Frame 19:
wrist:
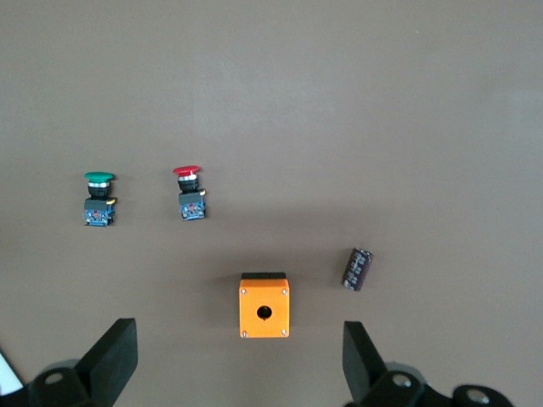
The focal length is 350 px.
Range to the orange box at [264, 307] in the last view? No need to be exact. 21 in
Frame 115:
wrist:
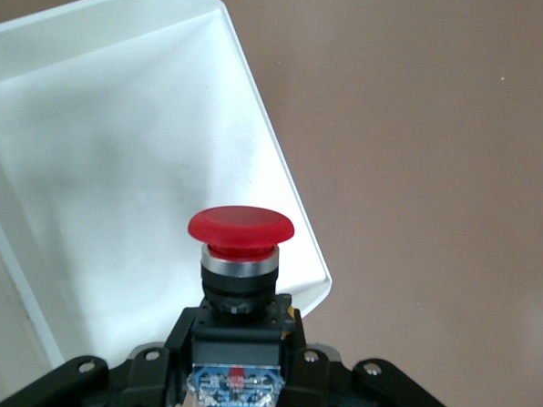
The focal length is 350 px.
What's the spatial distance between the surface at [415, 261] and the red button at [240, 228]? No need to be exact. 16 in
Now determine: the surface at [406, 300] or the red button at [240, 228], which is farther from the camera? the surface at [406, 300]
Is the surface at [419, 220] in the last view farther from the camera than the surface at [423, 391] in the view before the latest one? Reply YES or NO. YES
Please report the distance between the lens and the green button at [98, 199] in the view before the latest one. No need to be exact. 20 in
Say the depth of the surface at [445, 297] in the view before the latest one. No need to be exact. 23 in
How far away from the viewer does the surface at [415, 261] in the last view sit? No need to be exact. 18 in
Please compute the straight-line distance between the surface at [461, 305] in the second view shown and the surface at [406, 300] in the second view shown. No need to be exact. 3 in
